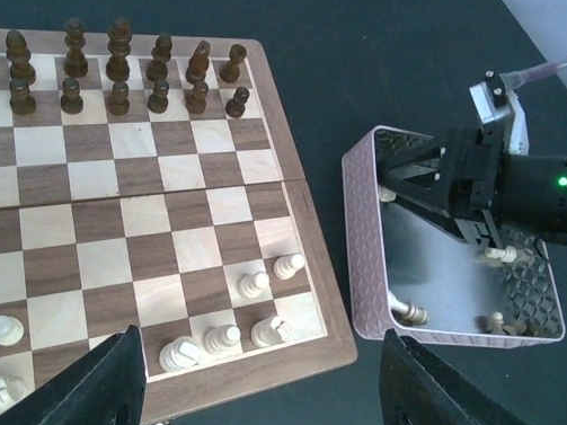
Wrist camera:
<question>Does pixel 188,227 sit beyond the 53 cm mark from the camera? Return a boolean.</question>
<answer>False</answer>
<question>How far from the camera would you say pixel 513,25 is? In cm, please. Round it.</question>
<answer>Somewhere near 63 cm.</answer>
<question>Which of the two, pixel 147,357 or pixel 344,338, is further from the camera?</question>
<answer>Pixel 344,338 is the more distant one.</answer>
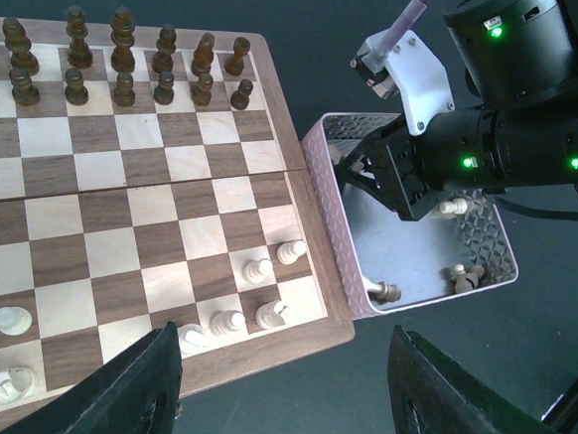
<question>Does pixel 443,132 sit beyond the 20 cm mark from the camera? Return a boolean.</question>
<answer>True</answer>
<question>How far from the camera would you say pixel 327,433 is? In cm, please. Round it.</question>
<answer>Somewhere near 29 cm.</answer>
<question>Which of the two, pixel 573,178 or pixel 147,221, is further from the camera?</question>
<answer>Pixel 147,221 is the more distant one.</answer>
